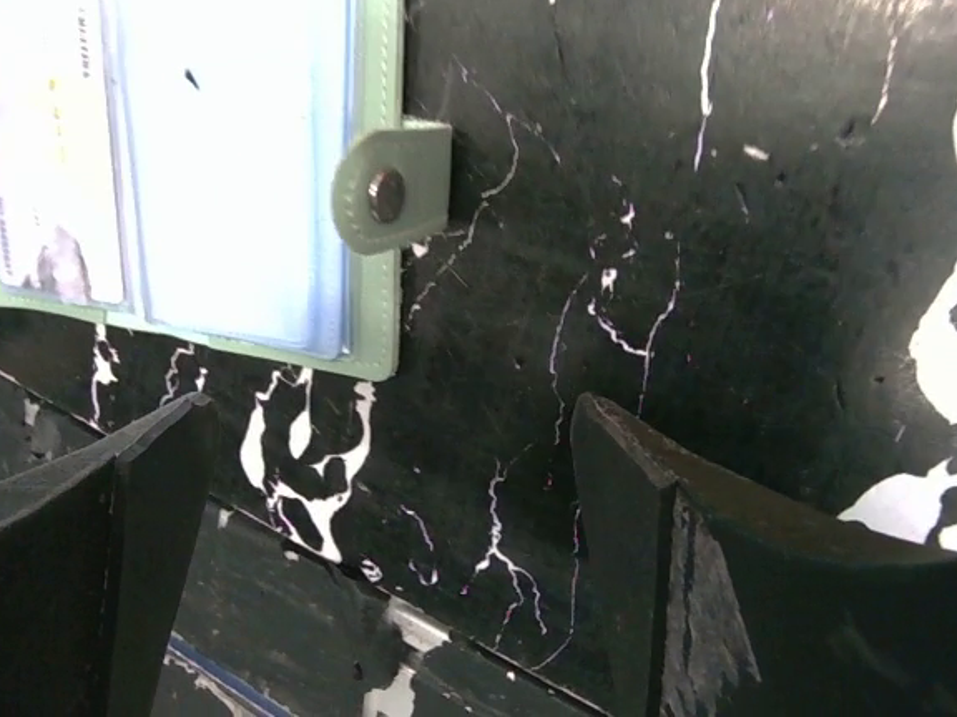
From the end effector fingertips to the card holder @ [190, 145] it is 8.8 cm.
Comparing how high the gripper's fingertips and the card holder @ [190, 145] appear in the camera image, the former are lower.
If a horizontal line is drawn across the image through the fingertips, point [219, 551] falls below it.
